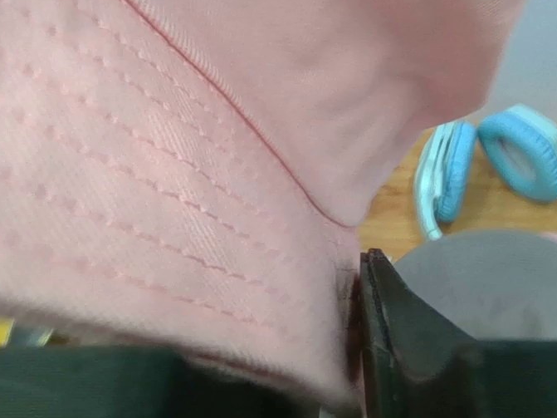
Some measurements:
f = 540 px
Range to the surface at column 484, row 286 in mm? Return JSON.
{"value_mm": 293}
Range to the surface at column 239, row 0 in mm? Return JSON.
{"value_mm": 100}
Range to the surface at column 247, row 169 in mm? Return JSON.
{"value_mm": 96}
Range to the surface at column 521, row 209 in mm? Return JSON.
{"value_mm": 586}
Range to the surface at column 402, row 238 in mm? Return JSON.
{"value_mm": 601}
